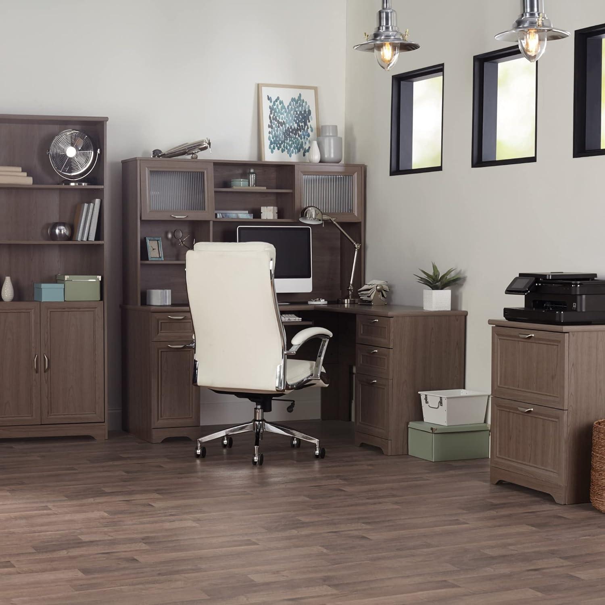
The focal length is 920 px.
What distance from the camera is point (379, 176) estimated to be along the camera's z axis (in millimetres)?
6656

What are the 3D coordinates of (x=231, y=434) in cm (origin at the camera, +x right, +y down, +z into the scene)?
(-42, 77, 541)

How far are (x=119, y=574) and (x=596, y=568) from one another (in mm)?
1762

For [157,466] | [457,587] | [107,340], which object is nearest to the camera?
[457,587]

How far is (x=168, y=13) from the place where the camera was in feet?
21.6

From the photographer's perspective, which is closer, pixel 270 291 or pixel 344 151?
pixel 270 291

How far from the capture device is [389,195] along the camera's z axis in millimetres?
6535

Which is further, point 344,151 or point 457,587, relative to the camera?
point 344,151

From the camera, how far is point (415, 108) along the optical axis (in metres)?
6.52

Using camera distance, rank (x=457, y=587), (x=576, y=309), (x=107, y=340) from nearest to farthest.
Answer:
1. (x=457, y=587)
2. (x=576, y=309)
3. (x=107, y=340)

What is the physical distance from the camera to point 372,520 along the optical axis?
13.4 feet

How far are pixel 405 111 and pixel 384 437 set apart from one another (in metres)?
2.38

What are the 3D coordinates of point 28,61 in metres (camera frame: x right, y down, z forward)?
(-1.86, -1.63, 6.24)

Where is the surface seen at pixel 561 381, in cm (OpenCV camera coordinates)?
(121, 37, 432)

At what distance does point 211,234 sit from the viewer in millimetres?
6305

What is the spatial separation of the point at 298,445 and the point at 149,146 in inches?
95.0

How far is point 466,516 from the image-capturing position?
164 inches

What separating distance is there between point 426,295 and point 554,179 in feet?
3.59

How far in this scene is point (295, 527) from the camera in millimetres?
3951

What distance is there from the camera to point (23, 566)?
341cm

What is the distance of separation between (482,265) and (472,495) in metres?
1.58

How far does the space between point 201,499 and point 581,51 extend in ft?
9.95
